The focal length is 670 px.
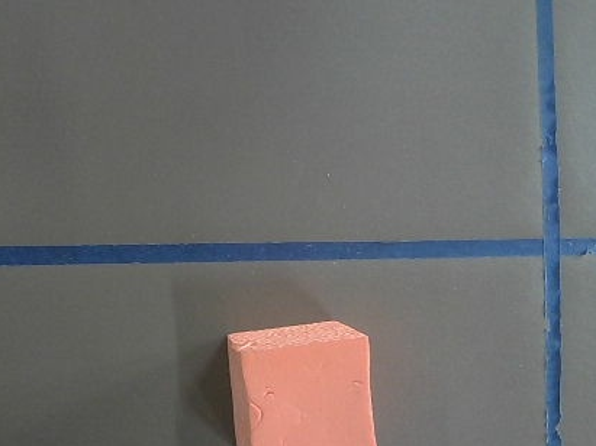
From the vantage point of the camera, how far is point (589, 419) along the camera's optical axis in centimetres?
37.0

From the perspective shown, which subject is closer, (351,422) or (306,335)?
(351,422)

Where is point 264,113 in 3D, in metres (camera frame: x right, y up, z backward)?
(-0.017, 0.054, -0.334)

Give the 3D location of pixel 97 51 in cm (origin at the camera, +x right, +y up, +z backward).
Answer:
(-9.5, 8.1, -31.8)

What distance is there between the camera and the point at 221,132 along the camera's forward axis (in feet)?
1.081

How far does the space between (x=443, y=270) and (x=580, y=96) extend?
0.120 m

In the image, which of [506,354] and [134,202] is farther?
[506,354]

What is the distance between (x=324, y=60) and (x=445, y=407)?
189mm

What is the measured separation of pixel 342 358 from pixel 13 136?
18.2 centimetres

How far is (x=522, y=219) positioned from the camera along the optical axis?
362 millimetres

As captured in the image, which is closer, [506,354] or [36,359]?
[36,359]

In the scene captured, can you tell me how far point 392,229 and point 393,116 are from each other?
5.8 cm

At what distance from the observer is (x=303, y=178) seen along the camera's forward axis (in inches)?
13.30

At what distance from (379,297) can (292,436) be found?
0.094 m

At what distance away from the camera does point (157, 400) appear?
32.0 cm

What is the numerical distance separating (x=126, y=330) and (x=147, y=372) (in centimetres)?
2.3

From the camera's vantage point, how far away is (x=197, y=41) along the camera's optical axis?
0.328 meters

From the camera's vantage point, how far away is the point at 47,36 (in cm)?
31.3

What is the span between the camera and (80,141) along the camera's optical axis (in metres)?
0.315

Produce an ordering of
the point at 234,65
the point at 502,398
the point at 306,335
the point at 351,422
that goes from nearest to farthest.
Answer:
1. the point at 351,422
2. the point at 306,335
3. the point at 234,65
4. the point at 502,398

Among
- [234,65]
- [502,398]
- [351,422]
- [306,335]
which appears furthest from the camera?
[502,398]

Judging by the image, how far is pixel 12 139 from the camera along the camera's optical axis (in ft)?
1.013

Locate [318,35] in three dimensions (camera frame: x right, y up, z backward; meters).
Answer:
(0.010, 0.094, -0.340)
